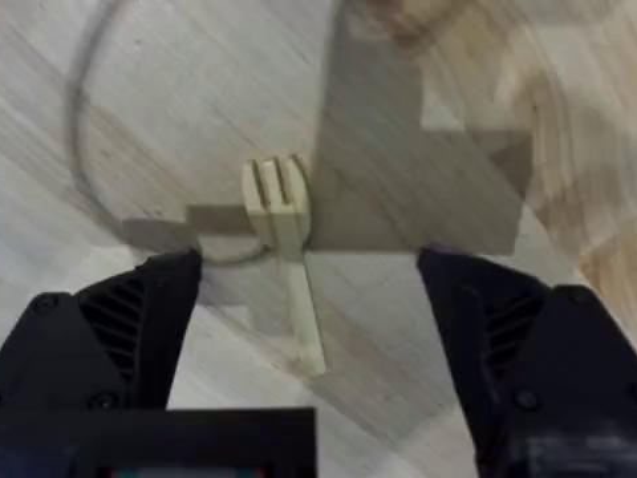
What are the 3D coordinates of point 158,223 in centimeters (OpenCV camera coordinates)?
(-6.6, -0.6, 20.0)

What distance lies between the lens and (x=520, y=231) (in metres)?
0.198

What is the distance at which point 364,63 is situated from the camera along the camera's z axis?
0.538 feet

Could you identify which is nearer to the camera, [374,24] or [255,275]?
[374,24]

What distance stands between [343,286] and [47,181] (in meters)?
0.129

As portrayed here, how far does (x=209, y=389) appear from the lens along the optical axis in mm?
255

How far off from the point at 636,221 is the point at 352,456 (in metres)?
0.191

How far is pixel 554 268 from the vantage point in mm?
208

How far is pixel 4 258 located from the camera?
212 mm

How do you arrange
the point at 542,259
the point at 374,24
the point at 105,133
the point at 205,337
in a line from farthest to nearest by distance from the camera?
the point at 205,337 → the point at 542,259 → the point at 105,133 → the point at 374,24

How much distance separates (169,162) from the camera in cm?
18.5

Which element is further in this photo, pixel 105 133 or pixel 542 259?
pixel 542 259

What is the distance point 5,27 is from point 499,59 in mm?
166

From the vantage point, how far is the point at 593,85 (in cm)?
16.7

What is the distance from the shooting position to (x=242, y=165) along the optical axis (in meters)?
0.185

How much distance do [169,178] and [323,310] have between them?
0.089 metres

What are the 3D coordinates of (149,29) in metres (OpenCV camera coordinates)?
(-0.056, -0.070, 0.160)

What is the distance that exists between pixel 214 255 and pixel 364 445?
0.483ft

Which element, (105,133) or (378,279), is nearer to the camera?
(105,133)

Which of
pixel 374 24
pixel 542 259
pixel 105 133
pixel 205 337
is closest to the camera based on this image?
pixel 374 24

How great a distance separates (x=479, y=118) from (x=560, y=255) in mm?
73

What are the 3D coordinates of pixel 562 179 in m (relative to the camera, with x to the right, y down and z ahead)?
(0.092, -0.023, 0.186)

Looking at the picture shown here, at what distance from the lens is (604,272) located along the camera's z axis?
0.685 ft
